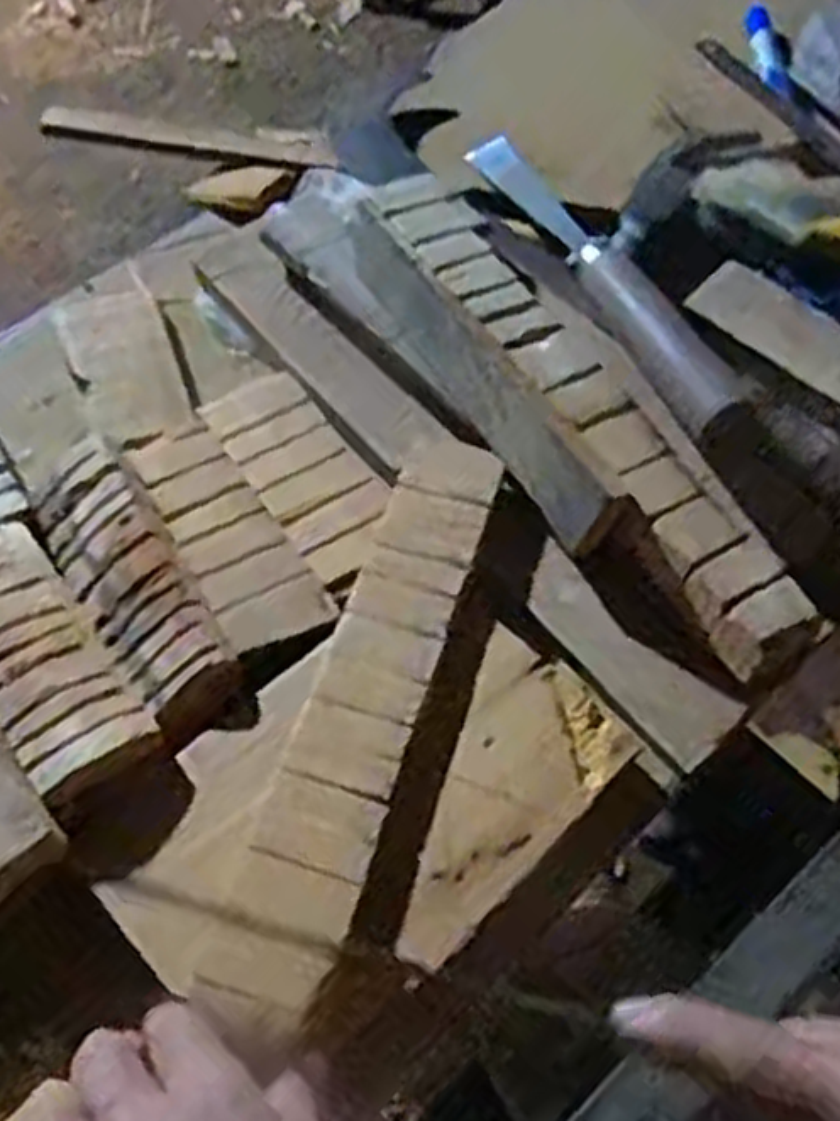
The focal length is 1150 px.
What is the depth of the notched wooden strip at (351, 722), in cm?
46.0
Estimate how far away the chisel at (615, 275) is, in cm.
59.0
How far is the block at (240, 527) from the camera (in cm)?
51.3
